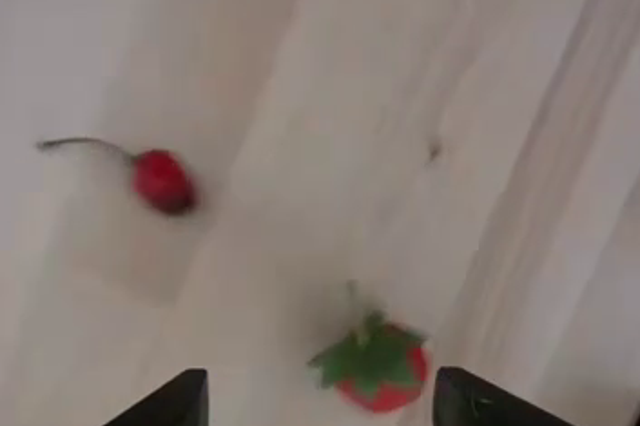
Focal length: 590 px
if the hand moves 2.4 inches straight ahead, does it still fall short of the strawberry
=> Yes
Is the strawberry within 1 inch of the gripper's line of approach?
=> No
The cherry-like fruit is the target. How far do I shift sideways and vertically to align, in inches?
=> 1.6 inches to the left, then 1.0 inches up
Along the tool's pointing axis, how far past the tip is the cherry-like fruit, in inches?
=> 4.0 inches
